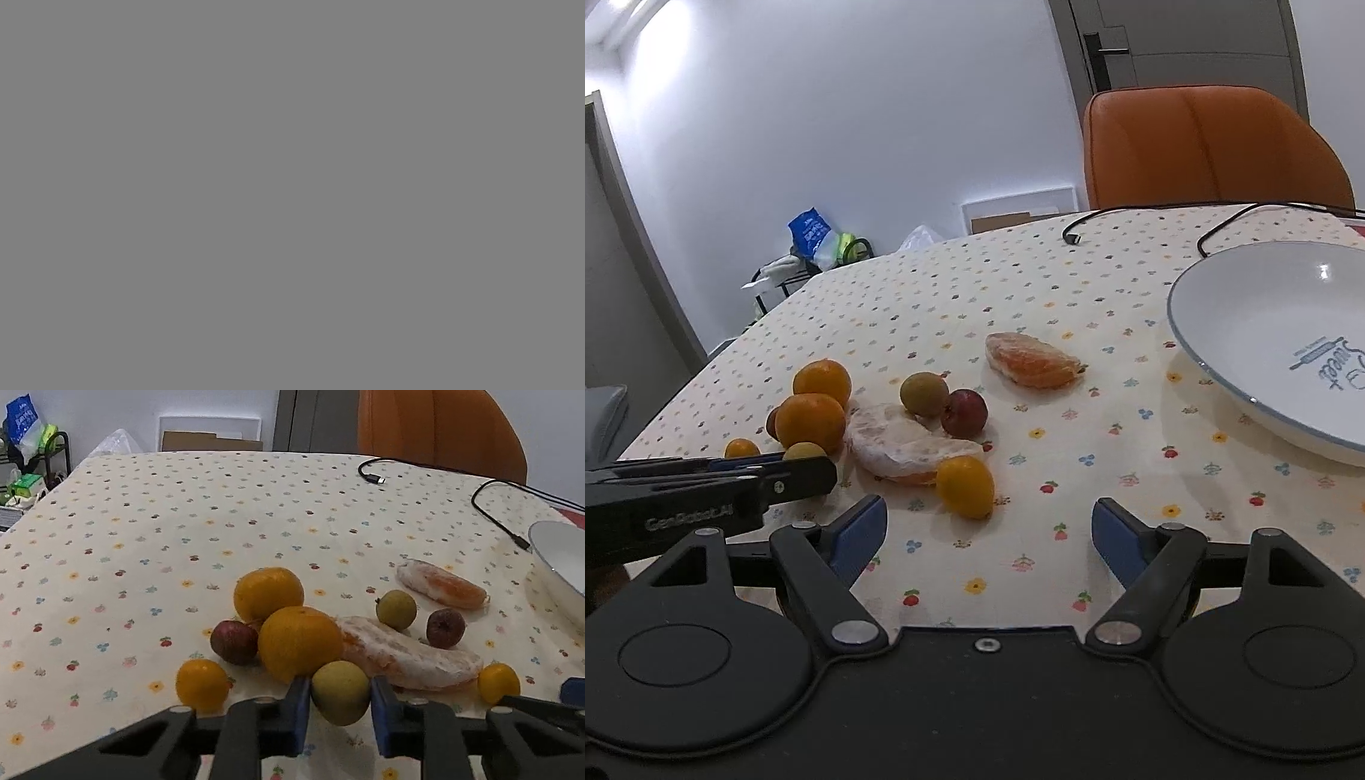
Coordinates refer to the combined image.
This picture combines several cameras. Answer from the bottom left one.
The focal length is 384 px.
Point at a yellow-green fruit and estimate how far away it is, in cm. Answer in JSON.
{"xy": [340, 696], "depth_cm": 13.0}
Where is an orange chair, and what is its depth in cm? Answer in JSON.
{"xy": [436, 421], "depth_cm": 68.5}
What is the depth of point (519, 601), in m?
0.282
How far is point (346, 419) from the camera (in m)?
1.540
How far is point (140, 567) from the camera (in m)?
0.236
